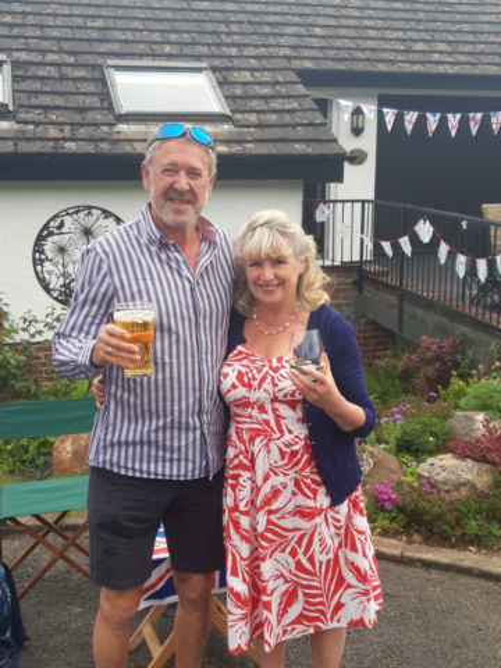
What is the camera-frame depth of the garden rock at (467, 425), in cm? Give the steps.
Opposite edges: (448, 425), (483, 425)
Real span parallel to the image plane ≈ 25.1 cm
Span in pixels = 483 - 448 = 35 px
Focal length ≈ 700 px
Distance from the camera = focal length × real span / span in pixels = 700 × 25.1 / 35 = 502.0 cm
